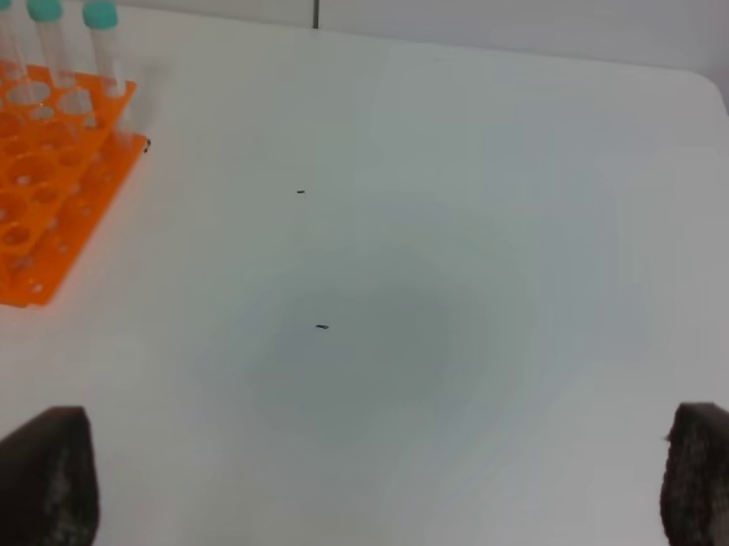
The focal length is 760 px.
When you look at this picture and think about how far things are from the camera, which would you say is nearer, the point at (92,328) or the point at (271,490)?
the point at (271,490)
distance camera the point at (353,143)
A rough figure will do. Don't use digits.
sixty centimetres
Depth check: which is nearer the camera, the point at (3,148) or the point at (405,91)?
the point at (3,148)
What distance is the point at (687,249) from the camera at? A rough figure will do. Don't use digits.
fifty-five centimetres
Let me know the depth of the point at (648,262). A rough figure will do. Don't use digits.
fifty-four centimetres
